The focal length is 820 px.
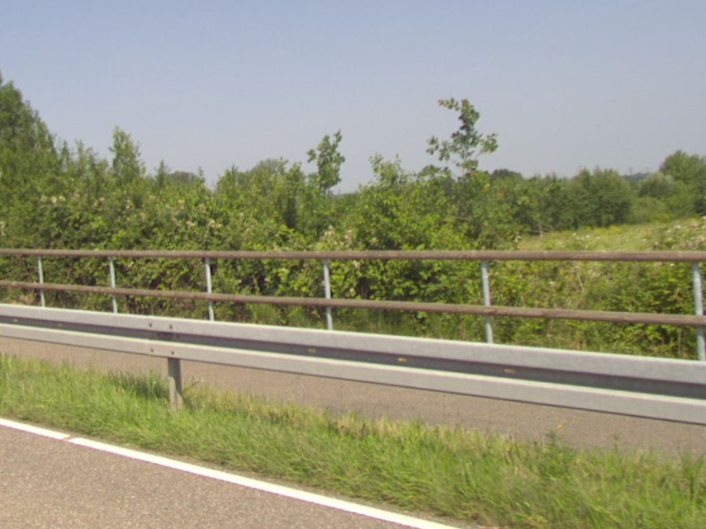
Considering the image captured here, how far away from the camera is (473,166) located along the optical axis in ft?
39.5

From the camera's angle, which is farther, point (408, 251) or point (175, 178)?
point (175, 178)

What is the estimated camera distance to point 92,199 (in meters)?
14.7

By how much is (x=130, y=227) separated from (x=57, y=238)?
6.20ft

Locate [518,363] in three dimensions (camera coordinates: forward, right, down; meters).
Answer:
(8.78, 1.60, 0.95)

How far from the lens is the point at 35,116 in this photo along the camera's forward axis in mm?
20856

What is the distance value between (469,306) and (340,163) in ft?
11.7

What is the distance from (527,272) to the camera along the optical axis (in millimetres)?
10644

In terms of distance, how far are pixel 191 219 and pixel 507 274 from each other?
504 centimetres

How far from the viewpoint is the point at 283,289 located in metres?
12.0

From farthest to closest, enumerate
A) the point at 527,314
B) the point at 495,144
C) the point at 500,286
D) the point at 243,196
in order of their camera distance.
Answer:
1. the point at 243,196
2. the point at 495,144
3. the point at 500,286
4. the point at 527,314

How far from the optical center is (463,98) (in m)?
12.1

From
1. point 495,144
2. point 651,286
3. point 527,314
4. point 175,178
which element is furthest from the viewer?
point 175,178

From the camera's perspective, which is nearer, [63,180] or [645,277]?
[645,277]

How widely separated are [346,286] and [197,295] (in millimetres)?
2043

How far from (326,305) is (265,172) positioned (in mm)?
3543

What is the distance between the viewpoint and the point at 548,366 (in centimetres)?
872

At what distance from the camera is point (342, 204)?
12735 millimetres

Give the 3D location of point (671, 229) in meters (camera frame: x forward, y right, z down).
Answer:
(9.95, 3.43, -0.39)

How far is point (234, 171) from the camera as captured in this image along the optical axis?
13.5 m

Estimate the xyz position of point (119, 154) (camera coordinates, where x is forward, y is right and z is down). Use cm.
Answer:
(1525, -445, -203)

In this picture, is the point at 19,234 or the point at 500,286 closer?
the point at 500,286

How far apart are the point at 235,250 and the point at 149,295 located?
1.41 metres
